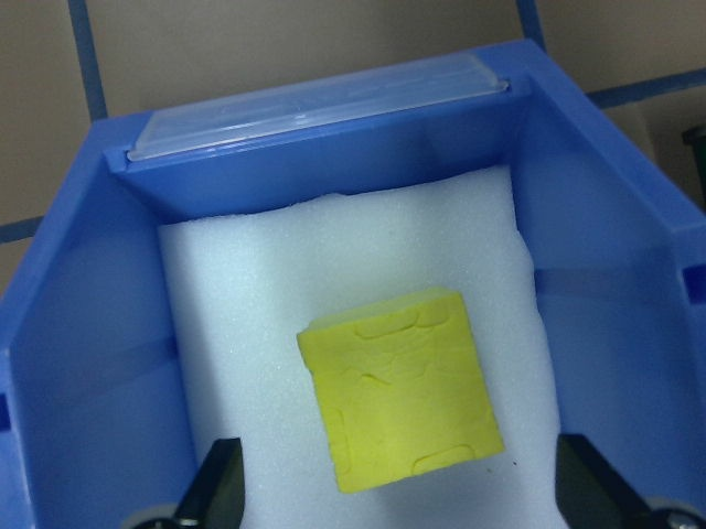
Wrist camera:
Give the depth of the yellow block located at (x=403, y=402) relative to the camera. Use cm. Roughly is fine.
approximately 18cm
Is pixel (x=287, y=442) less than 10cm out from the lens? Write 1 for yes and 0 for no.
0
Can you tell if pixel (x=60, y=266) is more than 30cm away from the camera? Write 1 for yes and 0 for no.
0
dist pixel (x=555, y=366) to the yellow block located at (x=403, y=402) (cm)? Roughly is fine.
approximately 9cm
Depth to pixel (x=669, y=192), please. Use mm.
approximately 145mm
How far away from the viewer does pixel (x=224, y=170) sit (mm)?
approximately 217mm
